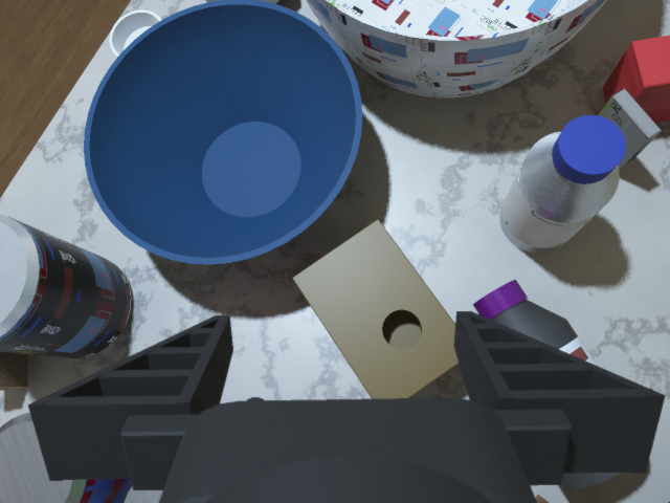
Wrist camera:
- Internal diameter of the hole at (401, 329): 2.3 cm
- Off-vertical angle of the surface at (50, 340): 0°
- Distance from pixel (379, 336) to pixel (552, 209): 11.8 cm
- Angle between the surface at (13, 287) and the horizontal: 0°
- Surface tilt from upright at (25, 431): 90°
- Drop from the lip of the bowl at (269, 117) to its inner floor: 7.1 cm
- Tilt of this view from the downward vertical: 16°
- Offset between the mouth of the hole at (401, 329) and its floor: 1.9 cm
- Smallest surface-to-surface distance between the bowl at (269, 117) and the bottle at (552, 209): 9.2 cm
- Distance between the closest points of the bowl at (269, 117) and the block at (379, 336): 2.0 cm
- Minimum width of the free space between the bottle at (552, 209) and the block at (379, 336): 6.8 cm
